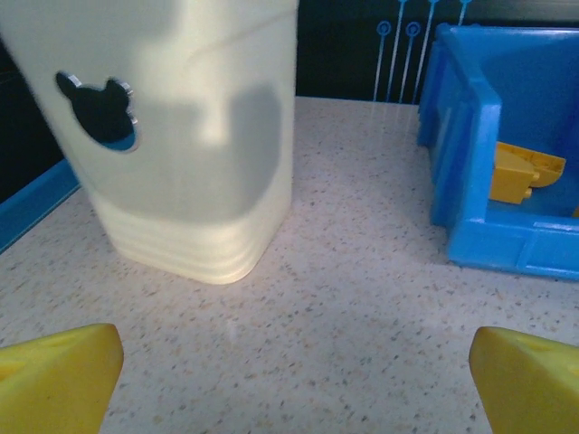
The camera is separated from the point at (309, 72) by 518 mm.
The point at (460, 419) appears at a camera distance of 170 mm.
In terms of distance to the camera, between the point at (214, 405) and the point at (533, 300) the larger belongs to the point at (533, 300).
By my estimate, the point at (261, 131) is 204 mm from the camera.
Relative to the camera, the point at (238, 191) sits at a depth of 203 mm.
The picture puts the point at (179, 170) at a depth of 181 mm.
